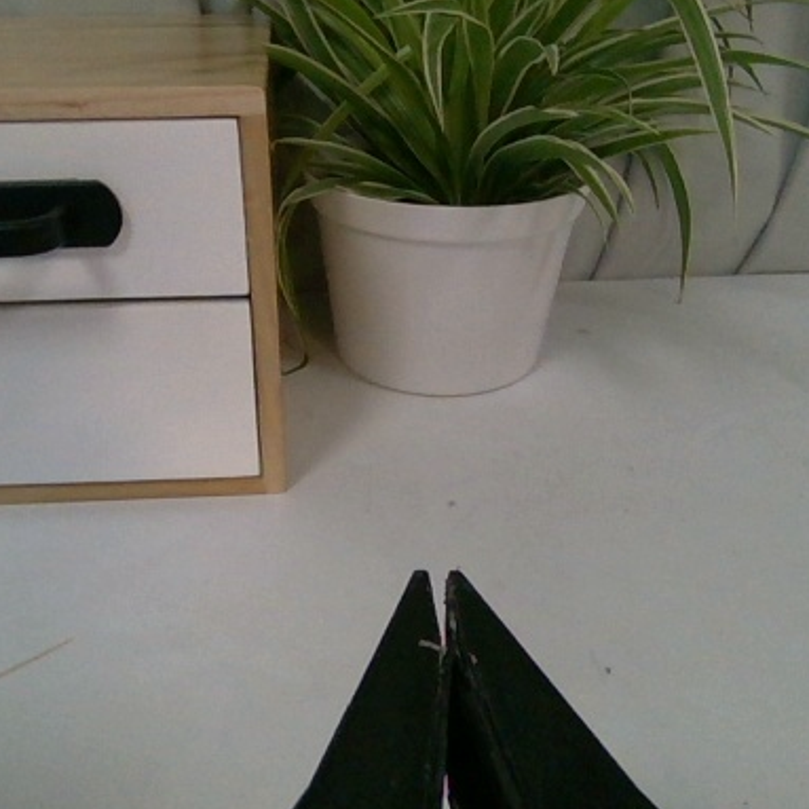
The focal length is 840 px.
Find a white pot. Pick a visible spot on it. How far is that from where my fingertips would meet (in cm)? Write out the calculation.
Where the fingertips would meet: at (413, 589), depth ≈ 10.0 cm
White pot: at (442, 290), depth ≈ 48.2 cm
Ahead = object depth - fingertip depth = 48.2 - 10.0 = 38.2 cm
Right of the fingertips ≈ 4.7 cm
Down from the fingertips ≈ -8.6 cm
Distance = √(ahead² + right² + down²) = √(38.2² + 4.7² + (-8.6)²) = 39.4 cm
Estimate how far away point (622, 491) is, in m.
0.451
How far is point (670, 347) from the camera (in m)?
0.591
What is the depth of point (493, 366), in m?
0.527
